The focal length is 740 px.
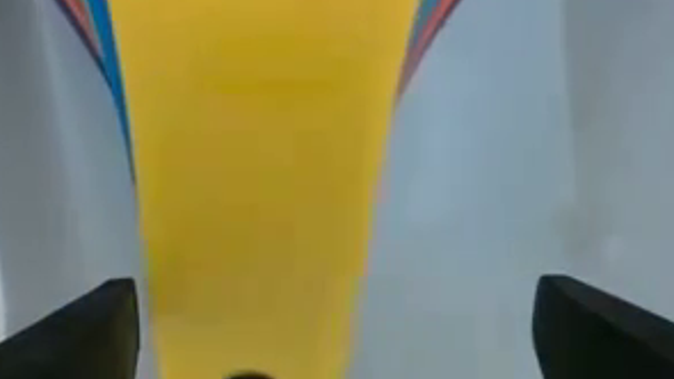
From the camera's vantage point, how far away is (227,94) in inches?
3.67

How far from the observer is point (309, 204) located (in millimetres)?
103

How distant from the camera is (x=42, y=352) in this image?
7.5 cm

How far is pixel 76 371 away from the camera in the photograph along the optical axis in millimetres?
77

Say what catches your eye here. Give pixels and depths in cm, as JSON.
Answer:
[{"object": "yellow cup", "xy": [257, 37], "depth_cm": 9.0}]

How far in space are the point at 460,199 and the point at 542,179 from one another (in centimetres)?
2.2

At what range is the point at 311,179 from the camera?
0.10m

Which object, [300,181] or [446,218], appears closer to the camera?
[300,181]

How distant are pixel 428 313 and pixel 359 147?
0.11 metres

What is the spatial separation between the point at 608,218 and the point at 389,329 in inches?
2.54

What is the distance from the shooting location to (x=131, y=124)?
3.76 inches

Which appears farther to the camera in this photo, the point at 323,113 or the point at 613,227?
the point at 613,227

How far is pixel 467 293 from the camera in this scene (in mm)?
200

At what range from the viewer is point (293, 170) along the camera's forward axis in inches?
3.94

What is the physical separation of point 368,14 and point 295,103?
1.5 centimetres

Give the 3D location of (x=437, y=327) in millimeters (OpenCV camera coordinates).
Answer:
(26, 37, 201)

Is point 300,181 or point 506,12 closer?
point 300,181

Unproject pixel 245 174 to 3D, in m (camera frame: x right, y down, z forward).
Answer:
(-0.013, -0.002, 0.100)
